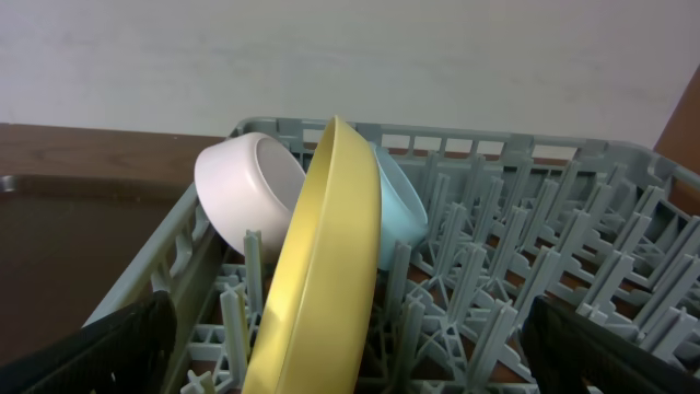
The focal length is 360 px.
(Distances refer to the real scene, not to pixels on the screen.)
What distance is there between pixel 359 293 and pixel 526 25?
1.885 ft

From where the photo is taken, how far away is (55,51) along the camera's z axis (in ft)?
1.762

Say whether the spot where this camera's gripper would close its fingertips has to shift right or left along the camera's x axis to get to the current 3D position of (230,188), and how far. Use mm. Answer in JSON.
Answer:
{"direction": "left", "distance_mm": 86}

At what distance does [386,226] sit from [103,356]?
0.727ft

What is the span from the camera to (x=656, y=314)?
0.942 ft

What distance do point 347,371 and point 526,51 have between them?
592 mm

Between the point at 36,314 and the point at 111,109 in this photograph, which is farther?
the point at 111,109

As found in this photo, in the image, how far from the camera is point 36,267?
32.3 cm

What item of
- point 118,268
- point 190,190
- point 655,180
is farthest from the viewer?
point 655,180

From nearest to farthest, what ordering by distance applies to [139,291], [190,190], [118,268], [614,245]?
[139,291]
[190,190]
[118,268]
[614,245]

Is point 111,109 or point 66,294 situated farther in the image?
point 111,109

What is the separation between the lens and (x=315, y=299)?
8.5 cm

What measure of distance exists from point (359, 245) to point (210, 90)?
1.803 feet

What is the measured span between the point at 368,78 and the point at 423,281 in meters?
0.354

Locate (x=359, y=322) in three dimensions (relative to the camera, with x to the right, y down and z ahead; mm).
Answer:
(3, 33, 92)

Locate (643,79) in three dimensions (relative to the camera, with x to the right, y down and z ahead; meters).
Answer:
(0.474, -0.185, 0.561)

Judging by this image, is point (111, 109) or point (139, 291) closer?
point (139, 291)

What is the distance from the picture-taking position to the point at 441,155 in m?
0.441

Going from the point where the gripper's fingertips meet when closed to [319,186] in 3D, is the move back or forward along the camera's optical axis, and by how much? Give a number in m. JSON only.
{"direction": "forward", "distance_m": 0.125}

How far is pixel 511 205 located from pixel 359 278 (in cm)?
39.8

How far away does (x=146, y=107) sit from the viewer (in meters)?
0.579

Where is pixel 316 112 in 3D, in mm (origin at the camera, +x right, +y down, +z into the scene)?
(-49, -136, 584)

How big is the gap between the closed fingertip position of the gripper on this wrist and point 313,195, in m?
0.141

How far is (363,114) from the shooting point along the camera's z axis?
0.586 meters

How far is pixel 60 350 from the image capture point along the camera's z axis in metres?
0.066

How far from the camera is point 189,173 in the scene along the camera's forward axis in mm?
493

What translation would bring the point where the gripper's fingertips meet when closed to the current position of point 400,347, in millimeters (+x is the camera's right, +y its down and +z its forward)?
(34, 60, 126)
